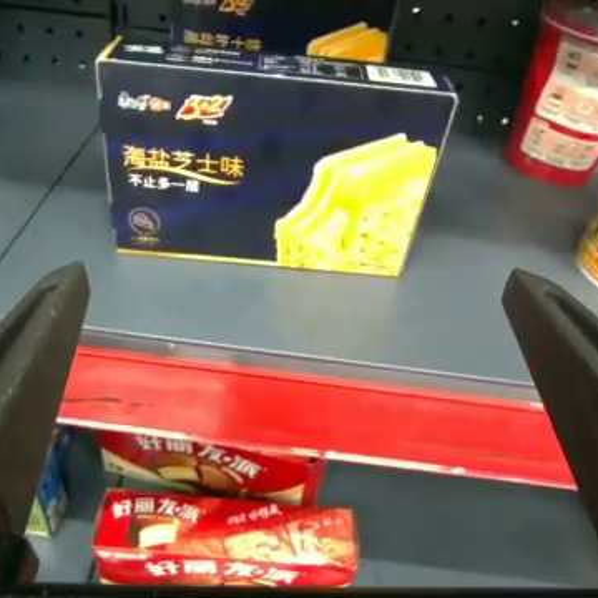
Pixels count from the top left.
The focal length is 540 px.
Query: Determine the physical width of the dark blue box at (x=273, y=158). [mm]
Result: 103 mm
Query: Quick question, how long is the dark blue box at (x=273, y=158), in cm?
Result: 15.5 cm
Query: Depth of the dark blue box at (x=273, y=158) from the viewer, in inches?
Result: 9.9 in
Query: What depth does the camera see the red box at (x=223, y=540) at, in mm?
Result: 488 mm
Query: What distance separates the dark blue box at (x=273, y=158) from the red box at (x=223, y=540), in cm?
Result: 37.2 cm
